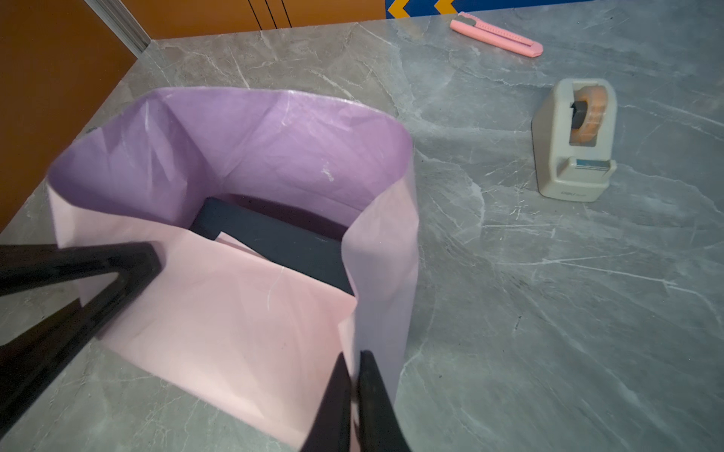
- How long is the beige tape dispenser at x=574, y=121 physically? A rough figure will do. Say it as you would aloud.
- Five inches
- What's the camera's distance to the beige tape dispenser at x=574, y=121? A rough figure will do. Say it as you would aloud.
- Ten inches
